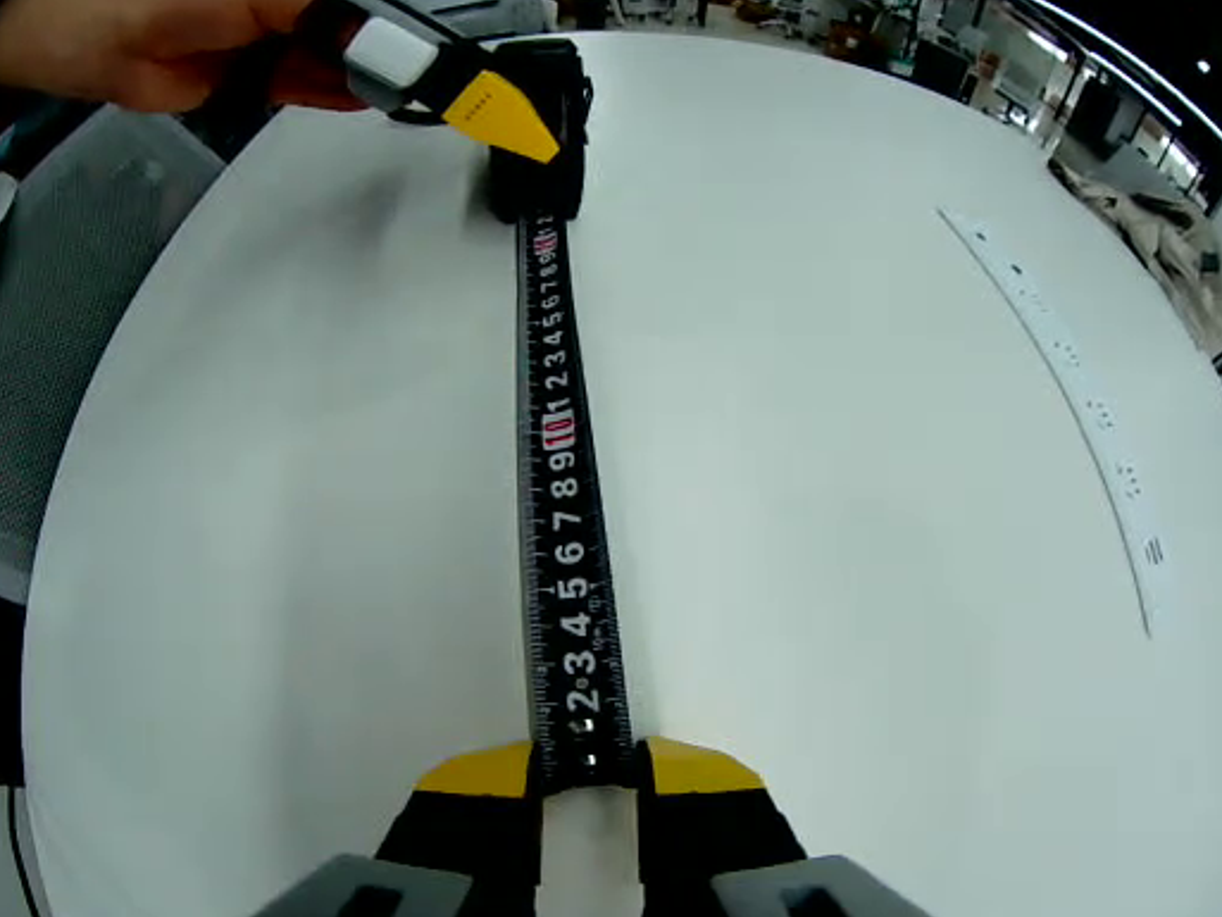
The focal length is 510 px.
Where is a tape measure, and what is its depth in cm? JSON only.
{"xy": [580, 715], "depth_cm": 11.4}
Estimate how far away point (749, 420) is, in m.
0.17
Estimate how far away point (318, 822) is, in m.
0.11
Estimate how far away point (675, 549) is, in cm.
15.1
